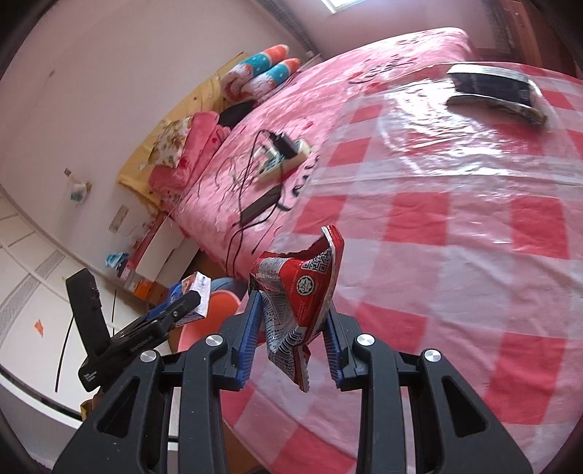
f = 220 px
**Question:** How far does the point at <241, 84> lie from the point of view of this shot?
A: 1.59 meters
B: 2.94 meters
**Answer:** A

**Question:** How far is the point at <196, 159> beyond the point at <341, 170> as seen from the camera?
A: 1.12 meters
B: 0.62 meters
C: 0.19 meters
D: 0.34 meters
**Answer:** A

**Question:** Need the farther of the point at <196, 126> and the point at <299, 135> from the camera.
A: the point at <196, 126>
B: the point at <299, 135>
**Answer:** A

